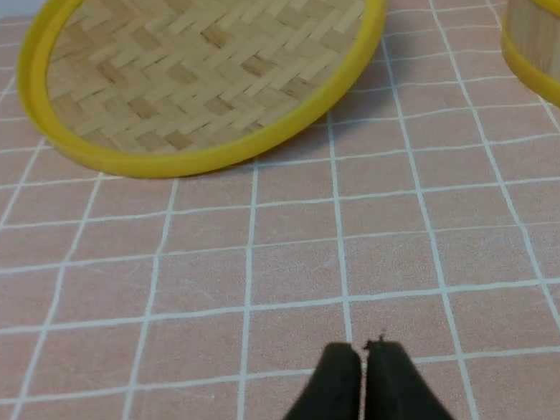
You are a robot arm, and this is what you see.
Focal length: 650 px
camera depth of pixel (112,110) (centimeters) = 43.5
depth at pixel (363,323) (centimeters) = 30.1
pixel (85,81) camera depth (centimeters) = 45.2
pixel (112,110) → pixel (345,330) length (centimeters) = 22.8
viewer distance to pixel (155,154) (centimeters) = 40.4
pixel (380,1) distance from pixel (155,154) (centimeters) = 17.5
